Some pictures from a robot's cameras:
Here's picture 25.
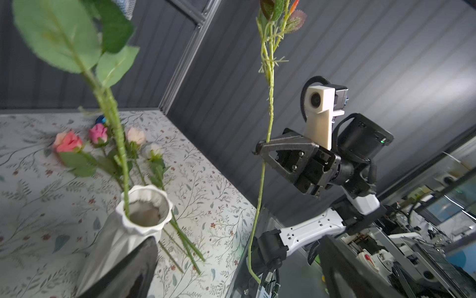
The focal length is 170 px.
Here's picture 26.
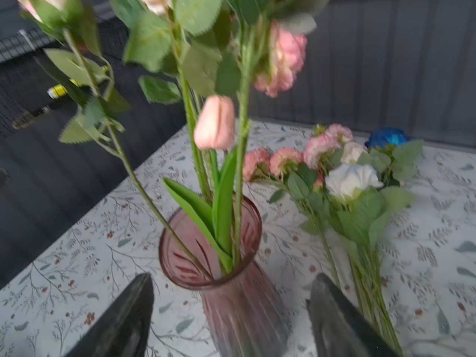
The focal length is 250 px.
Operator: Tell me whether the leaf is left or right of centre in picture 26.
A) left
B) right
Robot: A) left
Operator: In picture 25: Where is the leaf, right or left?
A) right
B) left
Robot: B) left
